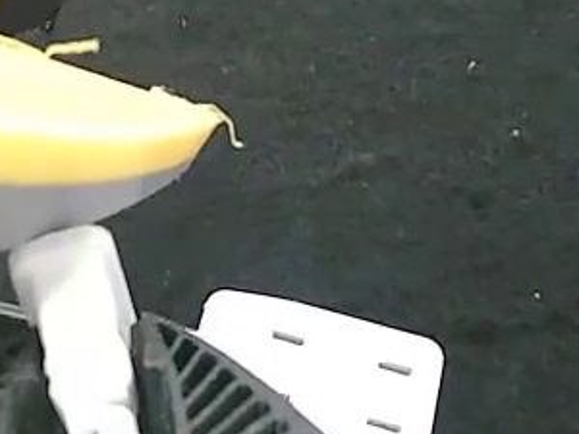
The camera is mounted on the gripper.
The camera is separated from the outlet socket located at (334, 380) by 18 cm.
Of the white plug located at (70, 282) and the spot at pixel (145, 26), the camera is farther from the spot at pixel (145, 26).
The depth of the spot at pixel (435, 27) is 26 cm.
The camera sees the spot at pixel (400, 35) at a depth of 25 cm.
